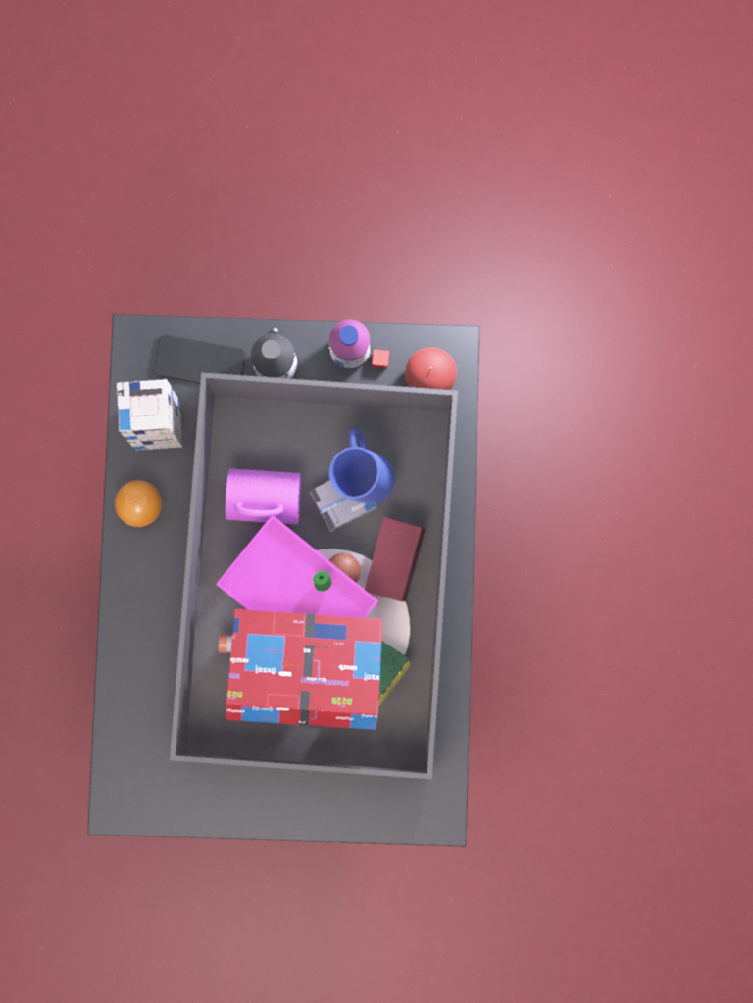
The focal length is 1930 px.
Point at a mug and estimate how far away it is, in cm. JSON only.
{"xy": [263, 496], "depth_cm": 306.5}
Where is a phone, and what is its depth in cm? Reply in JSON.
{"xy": [196, 358], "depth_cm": 316.8}
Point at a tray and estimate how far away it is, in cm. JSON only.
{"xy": [288, 577], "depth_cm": 302.1}
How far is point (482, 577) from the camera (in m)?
3.77
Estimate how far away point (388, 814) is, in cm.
309.3
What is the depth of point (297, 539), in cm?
302.5
